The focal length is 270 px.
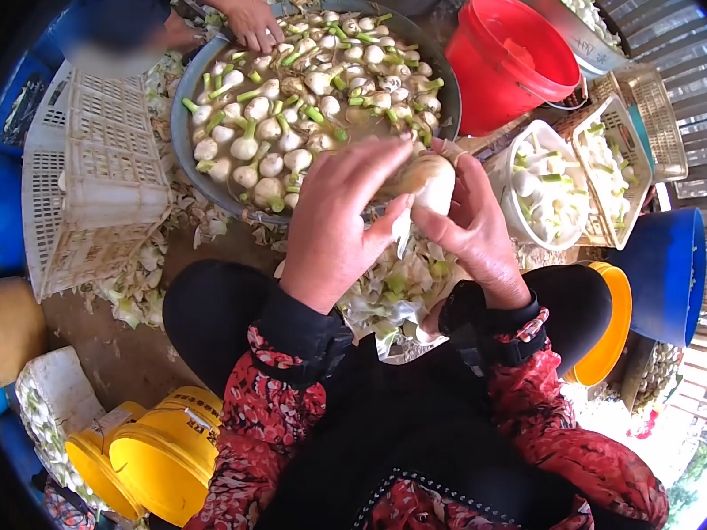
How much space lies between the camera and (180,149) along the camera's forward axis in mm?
420

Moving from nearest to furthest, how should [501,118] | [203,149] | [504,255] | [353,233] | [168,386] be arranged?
[353,233], [504,255], [203,149], [501,118], [168,386]

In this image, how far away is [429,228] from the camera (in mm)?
224

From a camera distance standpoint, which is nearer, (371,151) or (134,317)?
(371,151)

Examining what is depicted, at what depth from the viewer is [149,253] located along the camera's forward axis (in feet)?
1.897

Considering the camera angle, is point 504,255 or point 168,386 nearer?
point 504,255

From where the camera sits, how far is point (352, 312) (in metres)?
0.618

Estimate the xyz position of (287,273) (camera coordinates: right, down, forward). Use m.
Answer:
(-0.055, 0.007, 0.224)

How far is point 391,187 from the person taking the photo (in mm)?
249

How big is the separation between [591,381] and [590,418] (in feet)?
2.803

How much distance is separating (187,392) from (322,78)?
0.826 meters

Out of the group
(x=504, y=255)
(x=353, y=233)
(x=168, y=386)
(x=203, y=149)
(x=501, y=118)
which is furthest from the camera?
(x=168, y=386)

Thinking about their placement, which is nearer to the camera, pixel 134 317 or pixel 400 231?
pixel 400 231

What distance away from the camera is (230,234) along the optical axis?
62.9 centimetres

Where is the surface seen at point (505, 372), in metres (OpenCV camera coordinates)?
(0.168, 0.122, 0.252)

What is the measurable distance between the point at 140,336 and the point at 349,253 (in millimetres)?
757

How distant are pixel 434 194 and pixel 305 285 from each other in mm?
135

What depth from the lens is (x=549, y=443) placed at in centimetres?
14.7

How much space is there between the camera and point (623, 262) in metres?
0.646

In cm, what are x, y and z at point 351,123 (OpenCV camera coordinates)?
(-0.8, -28.5, 49.3)

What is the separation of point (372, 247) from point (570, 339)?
0.298 metres

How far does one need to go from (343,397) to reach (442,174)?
307 millimetres

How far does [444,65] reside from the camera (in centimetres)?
47.1
